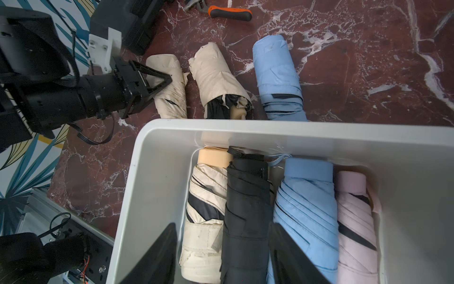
> Fingertips: closer than 100 millimetres to the blue umbrella at pixel (x=278, y=79)? Reply YES or NO.
NO.
> how far ahead of the gripper tips is the white storage box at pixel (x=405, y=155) along its axis
Give it in millimeters.
About 49 millimetres.
> How far sideways must you move the gripper to be aligned with the white storage box? Give it in millimeters.
Right: 148 millimetres.
